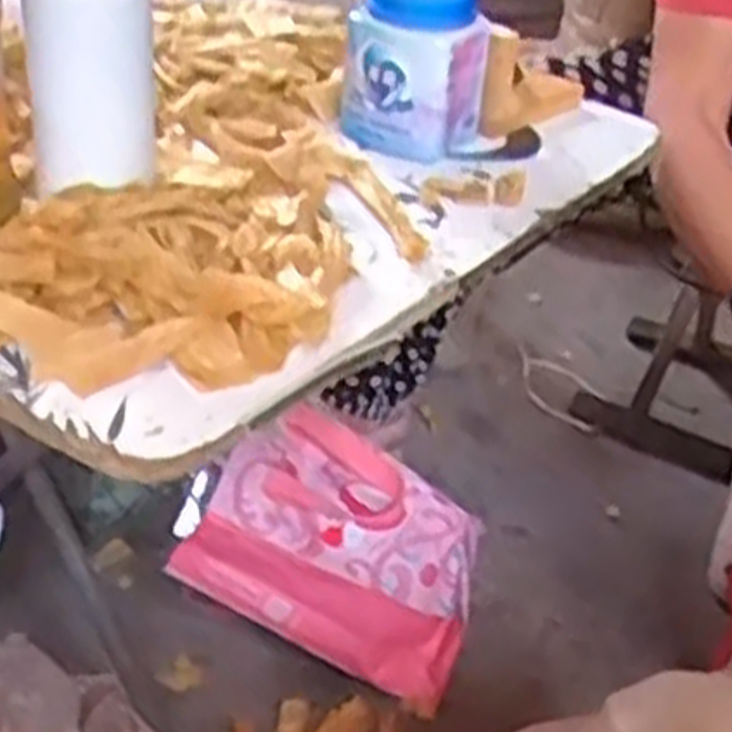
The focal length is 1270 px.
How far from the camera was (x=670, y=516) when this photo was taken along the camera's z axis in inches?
52.90

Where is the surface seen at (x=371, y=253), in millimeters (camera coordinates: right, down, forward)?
(3, -70, 792)

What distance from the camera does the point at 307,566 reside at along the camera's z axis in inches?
42.52

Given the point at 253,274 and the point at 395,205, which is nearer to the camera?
the point at 253,274

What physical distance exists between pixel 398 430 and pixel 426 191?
0.569m

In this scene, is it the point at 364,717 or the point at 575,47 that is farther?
the point at 575,47

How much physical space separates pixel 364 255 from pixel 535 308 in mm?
951

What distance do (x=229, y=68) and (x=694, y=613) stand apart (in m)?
0.705

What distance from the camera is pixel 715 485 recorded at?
1.378 meters

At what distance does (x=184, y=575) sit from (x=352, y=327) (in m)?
0.451

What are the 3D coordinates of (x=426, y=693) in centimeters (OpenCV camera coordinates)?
(5.5, 29.8, 114.3)

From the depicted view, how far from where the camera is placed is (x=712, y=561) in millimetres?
1284

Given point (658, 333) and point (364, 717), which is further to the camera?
point (658, 333)

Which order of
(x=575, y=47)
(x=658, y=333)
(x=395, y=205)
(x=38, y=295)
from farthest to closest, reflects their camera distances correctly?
(x=575, y=47)
(x=658, y=333)
(x=395, y=205)
(x=38, y=295)

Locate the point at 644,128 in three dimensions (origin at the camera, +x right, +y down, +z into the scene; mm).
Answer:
(219, -186, 1003)

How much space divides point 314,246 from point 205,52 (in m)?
0.276

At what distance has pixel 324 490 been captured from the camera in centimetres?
112.5

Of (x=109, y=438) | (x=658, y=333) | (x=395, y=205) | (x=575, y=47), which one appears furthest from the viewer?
(x=575, y=47)

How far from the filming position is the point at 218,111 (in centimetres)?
89.6

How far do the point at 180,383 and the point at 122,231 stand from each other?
4.33 inches

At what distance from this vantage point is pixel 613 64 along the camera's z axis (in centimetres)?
125.0

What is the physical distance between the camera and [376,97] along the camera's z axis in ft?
2.956

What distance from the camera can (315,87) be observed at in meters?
0.957
